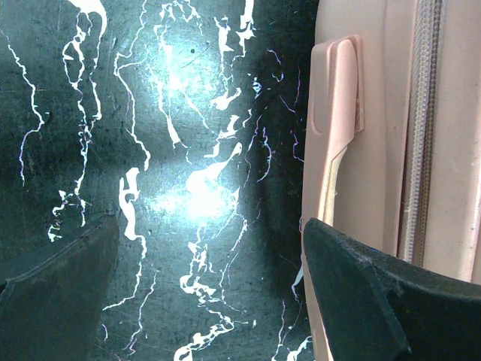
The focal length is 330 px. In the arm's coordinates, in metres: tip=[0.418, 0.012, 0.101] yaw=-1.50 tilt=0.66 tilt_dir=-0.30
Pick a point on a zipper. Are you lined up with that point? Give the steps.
Zipper: pixel (428, 50)
Where the gripper would land if it went straight down: (179, 178)
Offset right in the picture ≈ 0.068 m
Offset up in the picture ≈ 0.072 m
Picture right, in the arm's axes = (cos(yaw), sin(yaw)) = (cos(-1.50), sin(-1.50)) = (0.071, -0.997)
Picture up, in the arm's axes = (-sin(yaw), cos(yaw)) = (0.997, 0.071)
Move = offset right × picture right + offset up × picture up = 0.068 × (0.071, -0.997) + 0.072 × (0.997, 0.071) = (0.077, -0.063) m
Goal = tip + move = (0.418, 0.012) + (0.077, -0.063) = (0.495, -0.051) m
Length of the move = √(0.077² + (-0.063)²) = 0.099 m
Lined up (within 0.02 m)? 0.099 ≥ 0.02, so no
